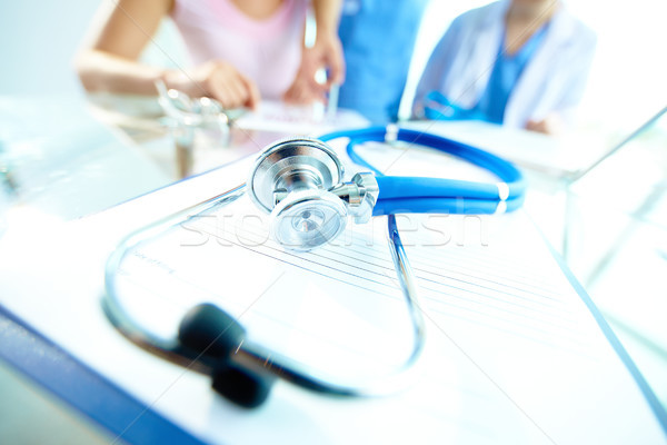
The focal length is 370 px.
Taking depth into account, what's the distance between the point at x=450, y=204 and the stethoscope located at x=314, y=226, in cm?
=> 8.2
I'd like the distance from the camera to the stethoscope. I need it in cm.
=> 18.9
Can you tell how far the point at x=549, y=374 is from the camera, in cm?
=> 15.7
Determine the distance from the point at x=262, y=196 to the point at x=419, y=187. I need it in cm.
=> 8.8
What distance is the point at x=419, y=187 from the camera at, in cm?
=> 20.4
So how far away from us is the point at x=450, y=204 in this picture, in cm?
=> 21.2
